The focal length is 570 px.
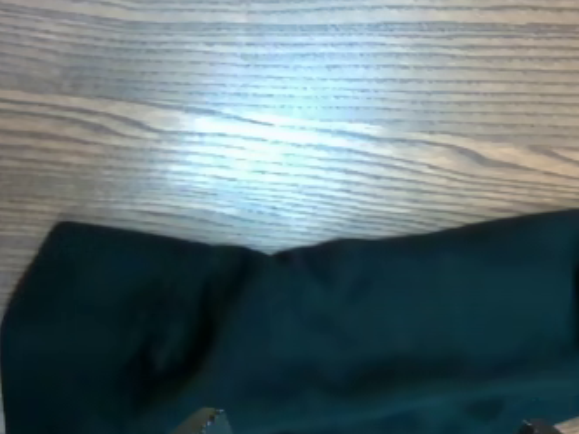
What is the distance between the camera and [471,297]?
1.128 ft

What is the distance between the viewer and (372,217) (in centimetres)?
33.9

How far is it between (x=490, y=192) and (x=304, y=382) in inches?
6.60

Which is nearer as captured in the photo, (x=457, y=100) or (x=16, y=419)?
(x=16, y=419)

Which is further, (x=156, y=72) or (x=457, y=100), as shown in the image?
(x=457, y=100)

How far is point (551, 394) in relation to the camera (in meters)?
0.353

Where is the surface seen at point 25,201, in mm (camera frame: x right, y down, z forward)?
(-128, -7, 302)

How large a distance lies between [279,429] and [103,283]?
12.7cm

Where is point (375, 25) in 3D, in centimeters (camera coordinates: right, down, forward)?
(5.1, -11.2, 33.0)

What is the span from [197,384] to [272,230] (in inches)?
3.61

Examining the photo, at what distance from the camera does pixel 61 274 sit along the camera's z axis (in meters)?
0.303

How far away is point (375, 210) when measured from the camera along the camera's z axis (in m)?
0.340

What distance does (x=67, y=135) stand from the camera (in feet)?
0.995

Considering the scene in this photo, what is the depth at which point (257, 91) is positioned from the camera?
32.0 centimetres

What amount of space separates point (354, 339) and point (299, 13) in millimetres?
188

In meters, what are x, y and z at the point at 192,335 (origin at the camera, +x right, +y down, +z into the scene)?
(-0.050, 0.064, 0.312)

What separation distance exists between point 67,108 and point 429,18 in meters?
0.207

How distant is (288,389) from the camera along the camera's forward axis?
0.329 metres

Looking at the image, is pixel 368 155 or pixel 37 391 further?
pixel 368 155

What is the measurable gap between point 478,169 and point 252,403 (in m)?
0.198

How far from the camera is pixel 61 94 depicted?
0.989 feet
